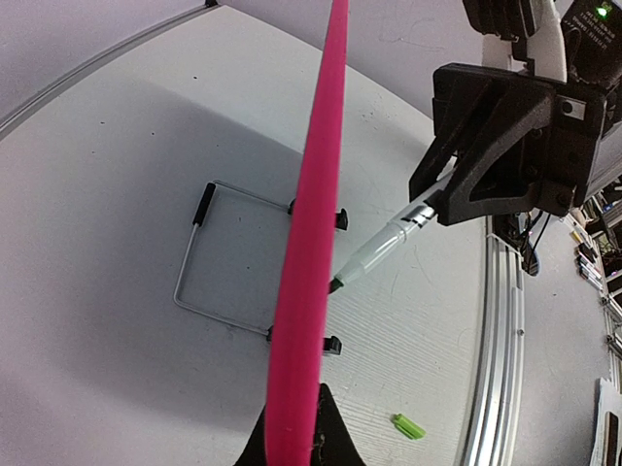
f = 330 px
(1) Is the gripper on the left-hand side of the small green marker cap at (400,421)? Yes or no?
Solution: Yes.
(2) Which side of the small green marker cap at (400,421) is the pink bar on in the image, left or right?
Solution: left
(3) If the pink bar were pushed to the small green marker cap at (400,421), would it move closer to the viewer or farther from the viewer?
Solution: farther
